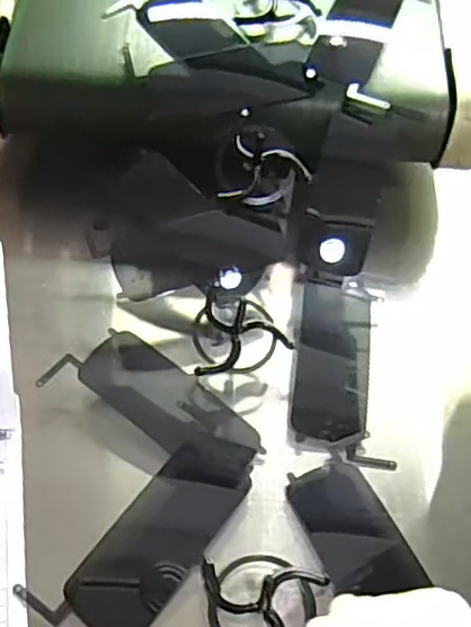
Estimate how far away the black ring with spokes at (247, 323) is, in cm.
53.5
